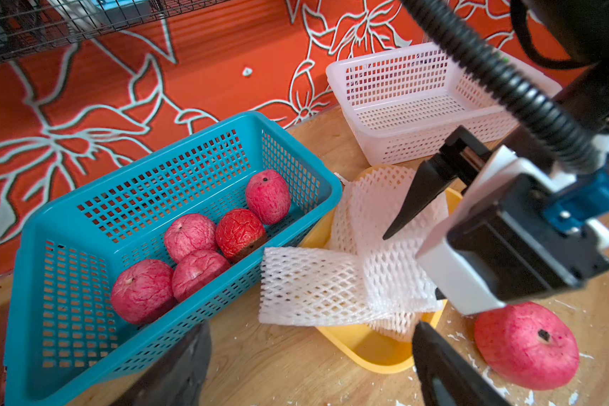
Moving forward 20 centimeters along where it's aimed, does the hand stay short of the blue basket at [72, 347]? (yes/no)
no
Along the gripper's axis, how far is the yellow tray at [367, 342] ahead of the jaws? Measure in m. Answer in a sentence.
Moving straight along its axis, the tool tip reaches the level of the yellow tray at [367, 342] after 0.116 meters.
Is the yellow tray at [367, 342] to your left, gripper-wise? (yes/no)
no
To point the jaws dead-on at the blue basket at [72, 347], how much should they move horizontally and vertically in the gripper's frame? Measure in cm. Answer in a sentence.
The gripper should go 24.8 centimeters to the left and 15.1 centimeters down.
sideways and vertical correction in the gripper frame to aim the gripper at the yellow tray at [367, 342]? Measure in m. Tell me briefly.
Move 0.066 meters to the right and 0.179 meters down.
